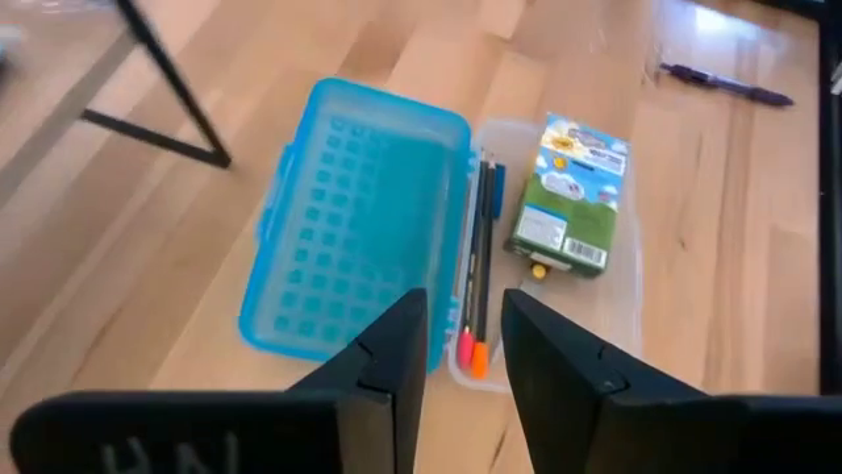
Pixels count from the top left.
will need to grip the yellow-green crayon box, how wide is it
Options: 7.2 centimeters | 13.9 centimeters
7.2 centimeters

